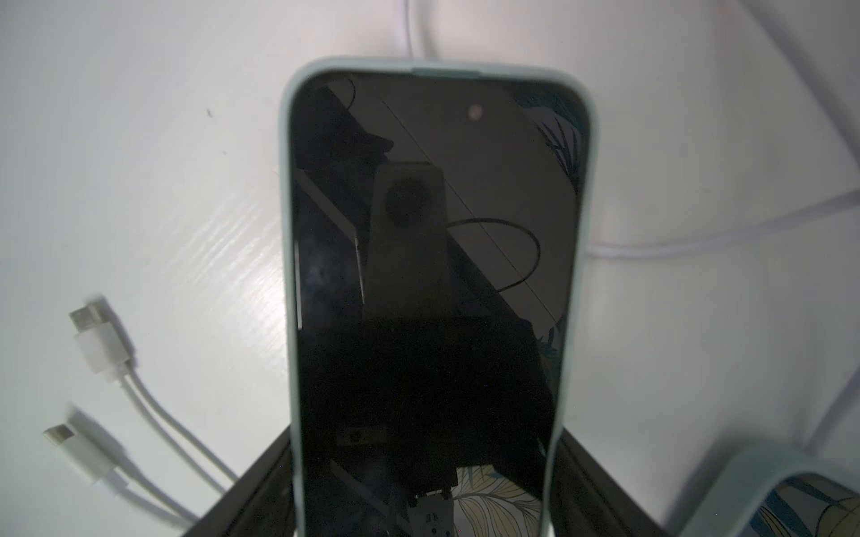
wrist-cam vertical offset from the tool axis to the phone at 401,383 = Up by 1 in.
